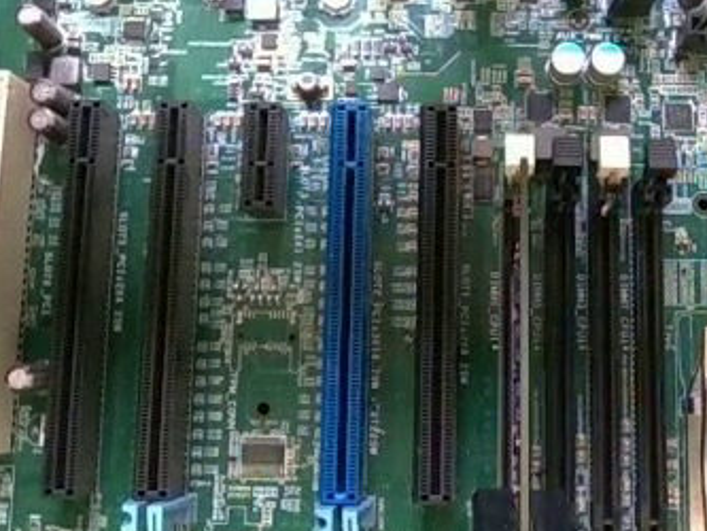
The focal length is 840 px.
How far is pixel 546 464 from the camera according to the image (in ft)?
0.60

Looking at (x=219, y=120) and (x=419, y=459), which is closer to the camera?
(x=419, y=459)

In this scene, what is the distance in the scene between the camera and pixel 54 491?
7.41 inches

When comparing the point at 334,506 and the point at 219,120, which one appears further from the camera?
the point at 219,120

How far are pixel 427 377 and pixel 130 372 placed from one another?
0.227 ft

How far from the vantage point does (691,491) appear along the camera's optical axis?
0.591 feet

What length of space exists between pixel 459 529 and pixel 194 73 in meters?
0.13

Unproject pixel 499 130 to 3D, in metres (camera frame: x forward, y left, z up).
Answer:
(0.199, -0.035, 0.032)

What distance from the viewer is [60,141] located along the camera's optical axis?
20.7cm

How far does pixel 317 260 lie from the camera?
0.656 ft

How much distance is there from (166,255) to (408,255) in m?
0.06

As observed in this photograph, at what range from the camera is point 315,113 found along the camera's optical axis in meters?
0.20

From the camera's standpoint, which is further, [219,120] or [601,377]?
[219,120]

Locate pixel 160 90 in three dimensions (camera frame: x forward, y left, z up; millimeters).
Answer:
(210, 46, 42)

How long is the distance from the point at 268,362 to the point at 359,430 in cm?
2.8

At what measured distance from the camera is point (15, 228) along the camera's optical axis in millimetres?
203

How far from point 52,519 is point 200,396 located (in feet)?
0.14

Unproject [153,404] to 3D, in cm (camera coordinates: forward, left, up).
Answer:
(19.0, 4.3, -3.1)

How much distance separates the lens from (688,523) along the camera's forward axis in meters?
0.18

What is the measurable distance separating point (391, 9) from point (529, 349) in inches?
3.53

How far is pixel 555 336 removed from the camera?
0.616 ft
